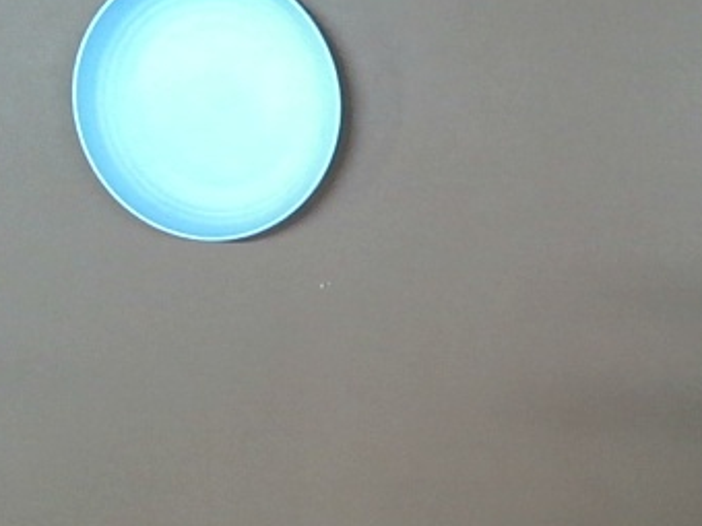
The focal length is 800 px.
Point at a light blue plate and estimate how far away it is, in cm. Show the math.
Pixel: (209, 106)
Edges: (107, 2), (304, 198)
Apparent size = √((304 - 107)² + (198 - 2)²) = 278 px
Physical size ≈ 19.8 cm
Depth = focal length × physical size / apparent size = 800 × 19.8 / 278 = 57.0 cm
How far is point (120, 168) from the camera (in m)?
0.602
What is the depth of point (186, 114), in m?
0.600
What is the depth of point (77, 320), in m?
0.644
